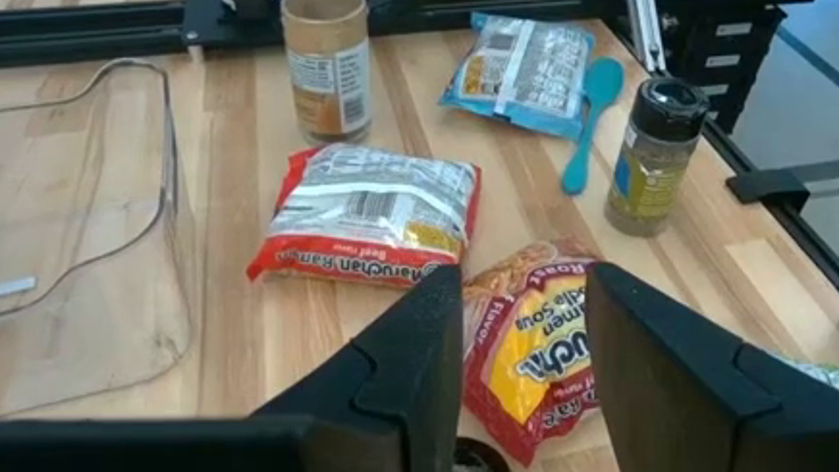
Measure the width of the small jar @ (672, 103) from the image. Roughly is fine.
4cm
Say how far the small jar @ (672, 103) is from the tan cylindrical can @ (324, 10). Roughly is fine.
25cm
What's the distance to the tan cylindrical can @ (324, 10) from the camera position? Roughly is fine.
45cm
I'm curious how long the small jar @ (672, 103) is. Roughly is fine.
11cm
